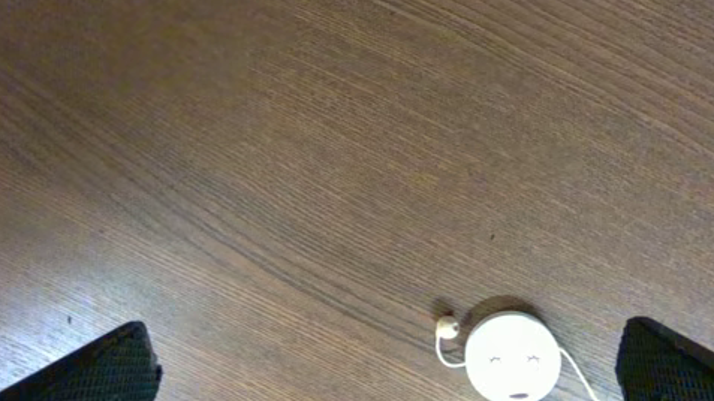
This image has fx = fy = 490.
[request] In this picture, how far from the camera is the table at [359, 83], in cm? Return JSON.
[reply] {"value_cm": 26.1}
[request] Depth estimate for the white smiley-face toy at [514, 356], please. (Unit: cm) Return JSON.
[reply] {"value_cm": 25.8}
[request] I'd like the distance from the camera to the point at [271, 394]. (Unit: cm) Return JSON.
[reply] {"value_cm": 29.3}
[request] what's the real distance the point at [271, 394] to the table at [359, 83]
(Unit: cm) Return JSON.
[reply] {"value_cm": 18.6}
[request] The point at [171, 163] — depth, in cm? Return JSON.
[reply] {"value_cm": 28.2}
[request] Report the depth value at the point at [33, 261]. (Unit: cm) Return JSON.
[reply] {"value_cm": 30.3}
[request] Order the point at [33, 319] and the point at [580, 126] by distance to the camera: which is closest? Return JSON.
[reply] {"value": "point at [580, 126]"}
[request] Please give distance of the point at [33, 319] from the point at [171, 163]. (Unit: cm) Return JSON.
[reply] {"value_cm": 13.0}
